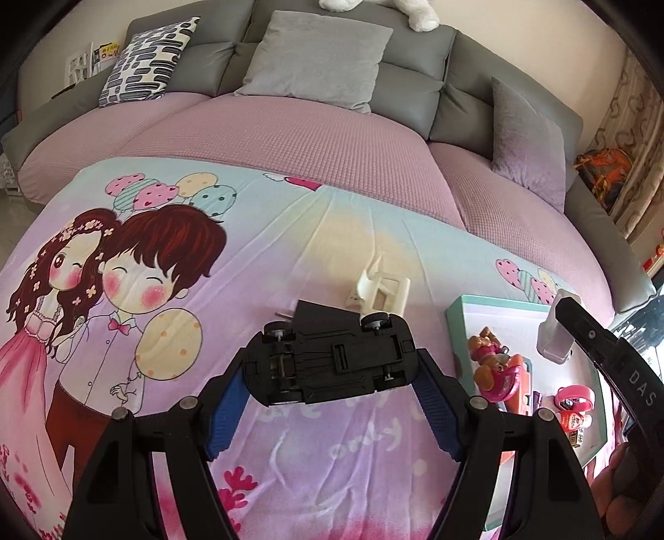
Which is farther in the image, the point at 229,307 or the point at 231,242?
the point at 231,242

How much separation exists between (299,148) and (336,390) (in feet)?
1.364

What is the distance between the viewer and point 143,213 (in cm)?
23.3

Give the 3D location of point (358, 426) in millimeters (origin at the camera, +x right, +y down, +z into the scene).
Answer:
(21, 107, 172)

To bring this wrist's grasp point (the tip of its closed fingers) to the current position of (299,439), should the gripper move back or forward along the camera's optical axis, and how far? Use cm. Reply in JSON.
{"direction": "forward", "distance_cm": 2.8}

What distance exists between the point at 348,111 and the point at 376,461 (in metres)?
0.739

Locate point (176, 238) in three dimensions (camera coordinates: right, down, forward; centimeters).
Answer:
(-16.0, -4.9, 22.6)

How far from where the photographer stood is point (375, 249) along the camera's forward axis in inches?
10.90

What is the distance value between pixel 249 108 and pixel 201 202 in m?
0.399

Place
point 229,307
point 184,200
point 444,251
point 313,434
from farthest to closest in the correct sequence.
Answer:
point 444,251
point 184,200
point 229,307
point 313,434

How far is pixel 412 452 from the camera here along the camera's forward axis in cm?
16.4

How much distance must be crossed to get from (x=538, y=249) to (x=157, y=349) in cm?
66.5

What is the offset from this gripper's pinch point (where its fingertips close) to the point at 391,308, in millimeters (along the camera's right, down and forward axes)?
(50, -17, 73)

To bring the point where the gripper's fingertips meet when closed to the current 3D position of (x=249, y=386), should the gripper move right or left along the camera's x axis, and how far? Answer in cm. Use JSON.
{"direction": "left", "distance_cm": 3.3}

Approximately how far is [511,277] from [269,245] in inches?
13.29

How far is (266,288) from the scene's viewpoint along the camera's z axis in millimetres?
220

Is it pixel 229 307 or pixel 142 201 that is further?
pixel 142 201

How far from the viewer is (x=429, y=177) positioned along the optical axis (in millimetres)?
459

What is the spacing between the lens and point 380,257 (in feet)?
0.890

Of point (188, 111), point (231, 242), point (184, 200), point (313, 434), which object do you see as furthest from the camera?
point (188, 111)

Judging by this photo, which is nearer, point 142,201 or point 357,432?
point 357,432

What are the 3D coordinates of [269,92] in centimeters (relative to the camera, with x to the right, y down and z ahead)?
(-17.3, -54.5, 55.3)

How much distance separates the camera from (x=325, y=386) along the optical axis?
9.4cm

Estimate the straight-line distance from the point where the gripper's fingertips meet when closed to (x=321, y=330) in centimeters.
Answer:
3.1

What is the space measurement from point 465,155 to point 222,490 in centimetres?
92.8

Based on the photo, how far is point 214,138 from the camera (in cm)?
38.4

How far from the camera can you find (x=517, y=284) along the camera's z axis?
30.4 cm
